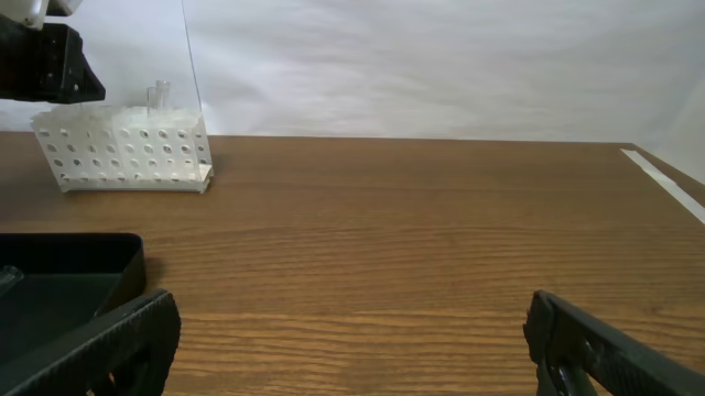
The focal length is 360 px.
Along the approach vector, what's the offset from the TCP to the standing tube @ (x=160, y=95)? -> 36.0 cm
Is the rack @ (x=125, y=151) less than 30 cm from the gripper's fingertips? (Y/N) -> N
To get my fingers lined up with the standing tube @ (x=160, y=95), which way and how far do I move sideways? -> 23.4 cm left
